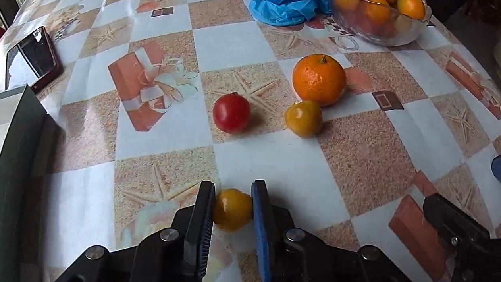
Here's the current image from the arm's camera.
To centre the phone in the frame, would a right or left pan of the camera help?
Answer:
Left
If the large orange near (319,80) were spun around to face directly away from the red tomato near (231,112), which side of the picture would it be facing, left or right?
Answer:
Right
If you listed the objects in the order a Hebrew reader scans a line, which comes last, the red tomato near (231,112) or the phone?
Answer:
The phone
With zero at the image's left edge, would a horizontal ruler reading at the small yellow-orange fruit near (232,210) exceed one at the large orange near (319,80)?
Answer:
No
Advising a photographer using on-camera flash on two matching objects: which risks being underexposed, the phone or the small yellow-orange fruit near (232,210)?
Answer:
The phone
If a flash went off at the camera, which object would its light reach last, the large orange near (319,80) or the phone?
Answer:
The phone
